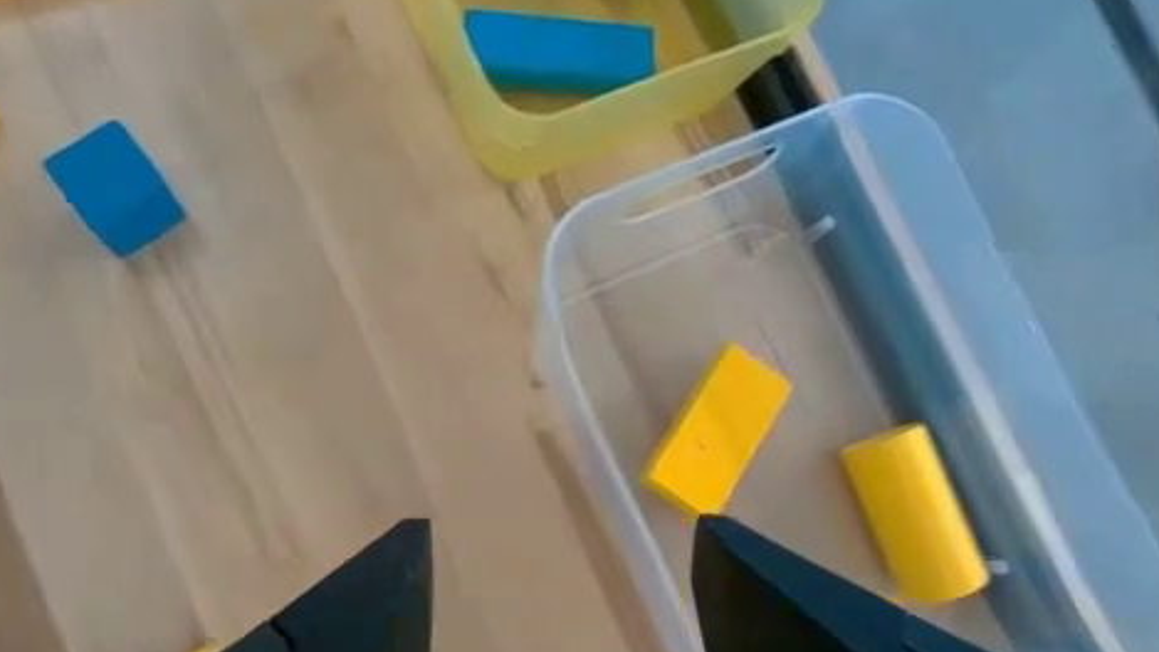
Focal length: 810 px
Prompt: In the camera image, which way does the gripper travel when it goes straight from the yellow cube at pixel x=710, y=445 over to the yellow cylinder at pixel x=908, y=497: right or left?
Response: right

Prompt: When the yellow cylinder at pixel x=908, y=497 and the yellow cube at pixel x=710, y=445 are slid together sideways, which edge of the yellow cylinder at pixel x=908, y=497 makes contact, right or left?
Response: left

